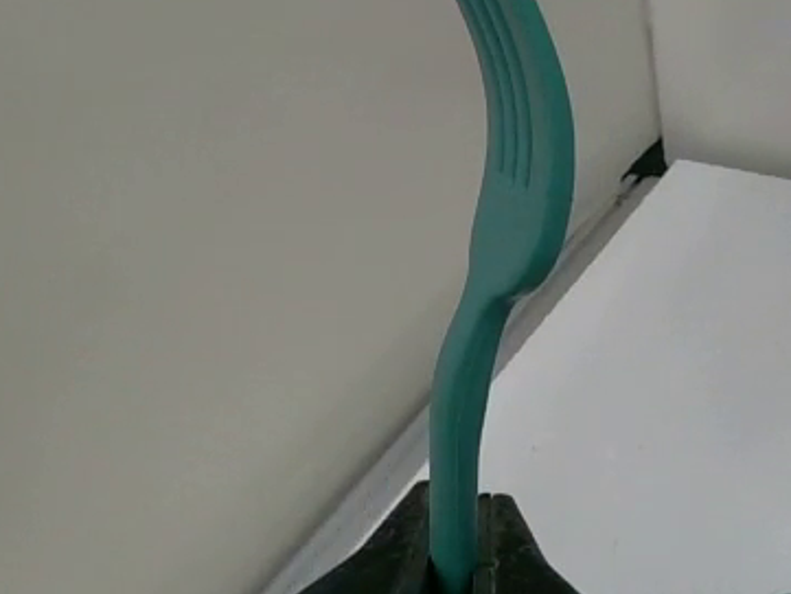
how much left or right till im lined up with the teal spoon at (526, 187)
Measure in inches. Positive means right.
=> +0.4
Find the distance between the teal spoon at (526, 187) and the camera. Measure in inches.
=> 3.9
